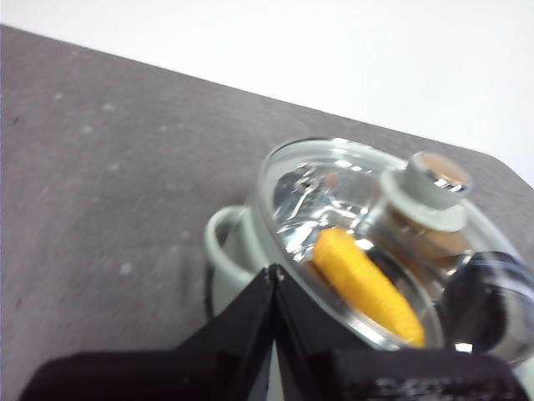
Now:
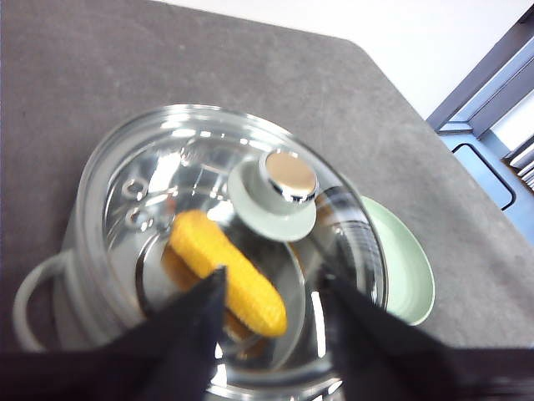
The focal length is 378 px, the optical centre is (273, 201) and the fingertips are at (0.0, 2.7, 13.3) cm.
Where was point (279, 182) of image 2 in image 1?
[434, 172]
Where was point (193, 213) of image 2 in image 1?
[336, 228]
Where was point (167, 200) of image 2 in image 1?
[314, 227]
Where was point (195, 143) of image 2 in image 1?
[346, 175]
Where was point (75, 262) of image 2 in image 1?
[252, 213]
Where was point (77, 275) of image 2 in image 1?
[252, 222]
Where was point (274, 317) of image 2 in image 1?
[412, 334]
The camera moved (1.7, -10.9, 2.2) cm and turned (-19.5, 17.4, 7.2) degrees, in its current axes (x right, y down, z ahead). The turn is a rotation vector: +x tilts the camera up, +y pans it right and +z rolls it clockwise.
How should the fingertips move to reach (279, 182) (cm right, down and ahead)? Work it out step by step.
Match in image 1: (434, 172)
Lens distortion: small
With the camera's turn undone = (434, 172) rotated by (19.5, -17.4, -7.2) degrees = (305, 27)
Shift in y = 27 - 182 = -155 px
Pixels from centre = 27 - 201 = -174 px
Depth = (focal length × move down - pixels from centre × move ahead) / shift = (378 × (-10.9) - (-174) × 2.2) / (-155) = (-4120.2 - (-382.8)) / (-155) = -3737.4 / (-155) = 24.1 cm
Right of the camera = (x - centre x) × depth / focal length = (279 - 273) × 24.1 / 378 = 0.4 cm
Down from the camera = (y - centre y) × depth / focal length = (182 - 201) × 24.1 / 378 = -1.2 cm
Offset = (right, down, depth) - fingertips = (0.4, -1.2, 24.1) - (0.0, 2.7, 13.3) = (0.4, -3.9, 10.8) cm
Between the fingers? no
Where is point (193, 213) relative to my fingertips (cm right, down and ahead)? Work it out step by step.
Match in image 1: (336, 228)
Lens distortion: small
With the camera's turn undone = (336, 228) rotated by (19.5, -17.4, -7.2) degrees = (214, 95)
Shift in y = 95 - 213 = -118 px
Pixels from centre = 95 - 201 = -106 px
Depth = (focal length × move down - pixels from centre × move ahead) / shift = (378 × (-10.9) - (-106) × 2.2) / (-118) = (-4120.2 - (-233.2)) / (-118) = -3887 / (-118) = 32.9 cm
Right of the camera = (x - centre x) × depth / focal length = (193 - 273) × 32.9 / 378 = -7.0 cm
Down from the camera = (y - centre y) × depth / focal length = (213 - 201) × 32.9 / 378 = 1.0 cm
Offset = (right, down, depth) - fingertips = (-7.0, 1.0, 32.9) - (0.0, 2.7, 13.3) = (-7.0, -1.7, 19.6) cm
Between the fingers? no
